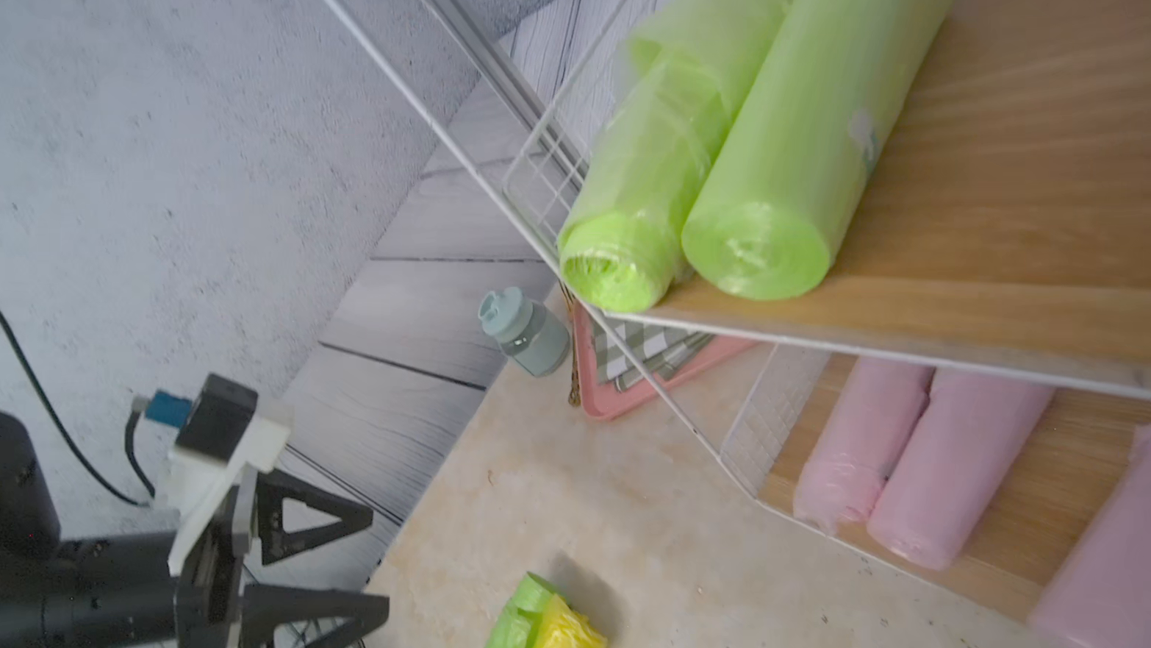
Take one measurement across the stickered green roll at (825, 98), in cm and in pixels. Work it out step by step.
True span ≈ 4.2 cm
Opposite edges: (762, 68), (890, 129)
Apparent span = √((890 − 762)² + (129 − 68)²) = 142 px
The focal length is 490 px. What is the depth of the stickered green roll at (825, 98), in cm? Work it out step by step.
Distance = focal length × true span ÷ apparent span = 490 × 4.2 ÷ 142 = 14.5 cm
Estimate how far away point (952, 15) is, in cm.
17.4
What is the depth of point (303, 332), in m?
0.629
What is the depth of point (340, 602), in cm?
26.7
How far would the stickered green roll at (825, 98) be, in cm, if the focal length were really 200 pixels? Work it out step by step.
Distance = focal length × true span ÷ apparent span = 200 × 4.2 ÷ 142 = 5.9 cm
